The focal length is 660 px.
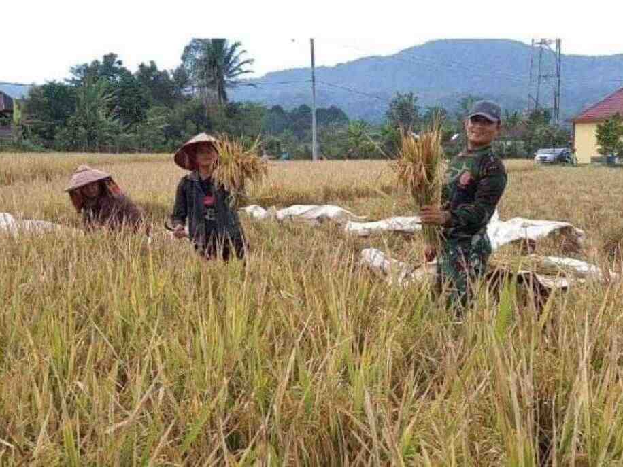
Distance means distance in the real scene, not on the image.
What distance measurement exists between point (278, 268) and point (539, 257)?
1281 millimetres

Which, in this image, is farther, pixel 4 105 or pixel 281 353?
pixel 4 105

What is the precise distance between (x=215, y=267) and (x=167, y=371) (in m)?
1.09

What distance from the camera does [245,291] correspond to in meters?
1.95

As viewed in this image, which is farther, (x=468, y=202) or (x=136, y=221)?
(x=136, y=221)

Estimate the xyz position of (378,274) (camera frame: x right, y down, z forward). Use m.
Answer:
(0.23, 0.14, 2.30)

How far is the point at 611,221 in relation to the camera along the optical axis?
22.2 feet

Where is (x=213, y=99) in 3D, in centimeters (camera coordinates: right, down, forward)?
(-508, -698, 3449)

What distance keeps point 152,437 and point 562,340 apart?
996mm

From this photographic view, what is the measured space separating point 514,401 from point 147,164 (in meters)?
16.3

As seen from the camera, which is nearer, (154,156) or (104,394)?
(104,394)

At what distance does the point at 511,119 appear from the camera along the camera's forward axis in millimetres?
33335

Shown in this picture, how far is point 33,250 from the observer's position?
272 cm

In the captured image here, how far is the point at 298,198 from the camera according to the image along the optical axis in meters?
9.16

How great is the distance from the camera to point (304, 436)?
1.22 meters

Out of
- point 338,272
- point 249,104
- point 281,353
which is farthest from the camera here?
point 249,104

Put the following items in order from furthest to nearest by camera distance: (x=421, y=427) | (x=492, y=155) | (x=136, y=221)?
(x=136, y=221)
(x=492, y=155)
(x=421, y=427)

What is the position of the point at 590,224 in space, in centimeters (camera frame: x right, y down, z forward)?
(277, -9, 654)

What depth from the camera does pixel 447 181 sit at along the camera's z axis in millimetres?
2787

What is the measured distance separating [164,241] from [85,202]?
122cm

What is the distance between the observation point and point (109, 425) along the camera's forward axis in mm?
1229

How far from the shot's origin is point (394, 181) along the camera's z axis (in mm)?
2788

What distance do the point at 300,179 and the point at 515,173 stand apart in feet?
27.9
